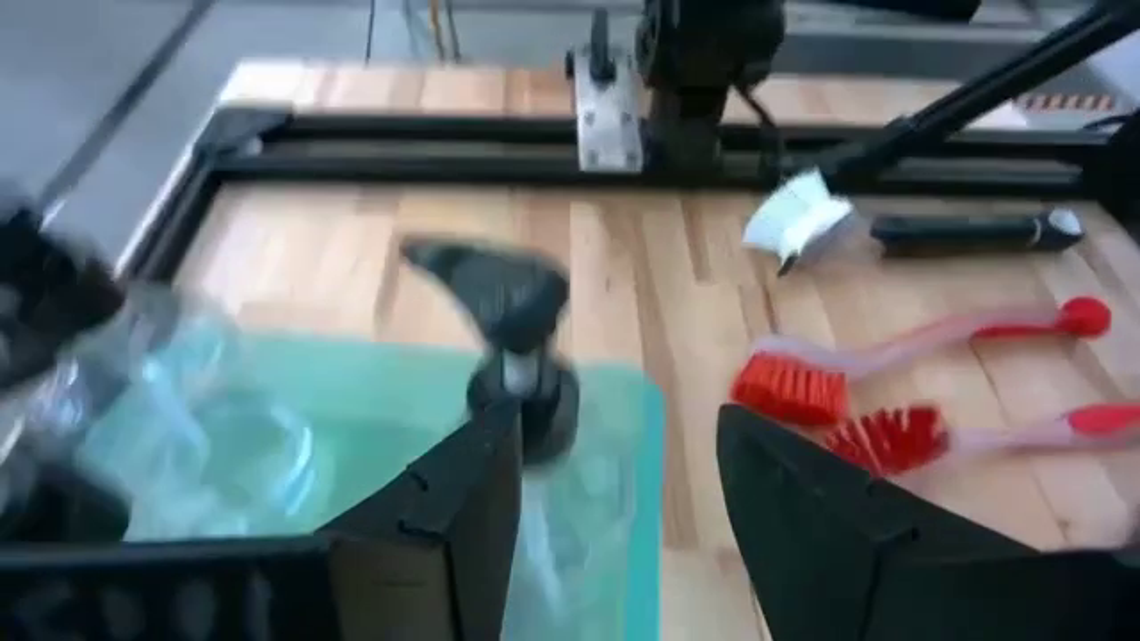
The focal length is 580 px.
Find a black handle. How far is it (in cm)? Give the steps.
Location: (916, 237)
Edge pixels: (875, 237), (1082, 229)
Size in the image = √((1082 - 875)² + (237 - 229)²) = 207 px
True size ≈ 16.0 cm
Distance = focal length · true size / size in the image = 580 · 16.0 / 207 = 44.8 cm
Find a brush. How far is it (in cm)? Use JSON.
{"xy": [789, 385], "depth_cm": 32.4}
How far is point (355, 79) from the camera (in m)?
0.531
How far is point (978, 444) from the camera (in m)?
0.339
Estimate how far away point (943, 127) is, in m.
0.421
